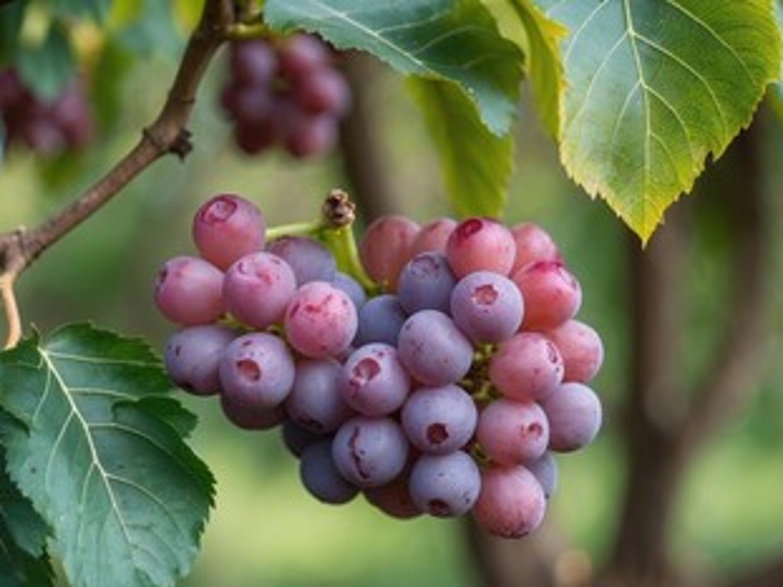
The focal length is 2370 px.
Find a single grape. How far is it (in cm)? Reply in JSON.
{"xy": [321, 321], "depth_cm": 59.7}
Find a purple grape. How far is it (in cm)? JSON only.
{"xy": [318, 396], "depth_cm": 60.4}
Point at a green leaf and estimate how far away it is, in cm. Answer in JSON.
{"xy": [464, 149], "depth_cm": 69.8}
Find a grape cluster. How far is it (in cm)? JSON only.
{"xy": [394, 356], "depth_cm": 60.1}
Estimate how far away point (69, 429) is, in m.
0.612
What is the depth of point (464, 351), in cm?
59.9
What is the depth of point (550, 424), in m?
0.612
